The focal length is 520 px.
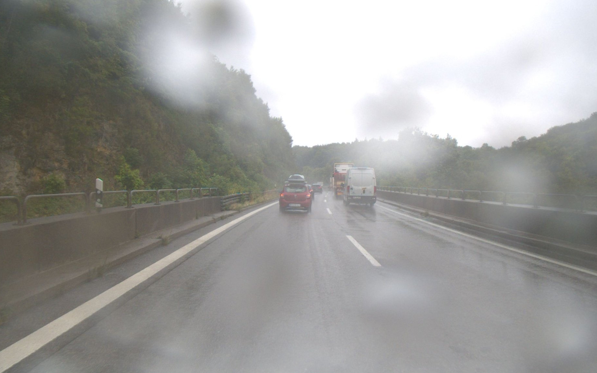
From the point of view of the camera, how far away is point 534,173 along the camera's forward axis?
2565 cm

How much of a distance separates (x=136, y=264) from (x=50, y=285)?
288 centimetres

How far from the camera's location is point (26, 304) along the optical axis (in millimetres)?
6126

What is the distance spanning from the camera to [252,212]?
90.5 feet

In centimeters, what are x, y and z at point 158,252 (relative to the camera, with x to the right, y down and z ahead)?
(-308, 138, 1158)

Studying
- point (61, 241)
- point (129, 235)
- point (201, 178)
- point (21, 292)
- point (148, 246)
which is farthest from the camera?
point (201, 178)

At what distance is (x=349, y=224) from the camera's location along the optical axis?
34272mm

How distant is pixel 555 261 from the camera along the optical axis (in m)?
10.7

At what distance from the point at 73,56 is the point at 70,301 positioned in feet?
86.1

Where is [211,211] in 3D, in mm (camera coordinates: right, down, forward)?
(-3848, 1067, 23185)

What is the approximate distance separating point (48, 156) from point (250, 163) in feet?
157

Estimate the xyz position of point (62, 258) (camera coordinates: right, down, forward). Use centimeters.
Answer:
(-384, 112, 859)

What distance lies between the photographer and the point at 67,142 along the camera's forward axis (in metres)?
28.1

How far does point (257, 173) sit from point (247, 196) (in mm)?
29907

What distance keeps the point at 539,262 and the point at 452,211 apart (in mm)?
13931

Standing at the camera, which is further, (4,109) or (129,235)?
(4,109)

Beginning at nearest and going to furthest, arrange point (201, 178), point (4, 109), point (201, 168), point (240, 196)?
point (4, 109), point (240, 196), point (201, 178), point (201, 168)

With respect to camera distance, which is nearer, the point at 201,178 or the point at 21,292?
the point at 21,292

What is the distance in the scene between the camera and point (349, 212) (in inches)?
1345

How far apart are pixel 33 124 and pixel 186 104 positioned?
959 inches

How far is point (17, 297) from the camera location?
6.14 meters

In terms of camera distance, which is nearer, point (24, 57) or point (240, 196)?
point (24, 57)

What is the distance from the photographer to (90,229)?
9879 mm
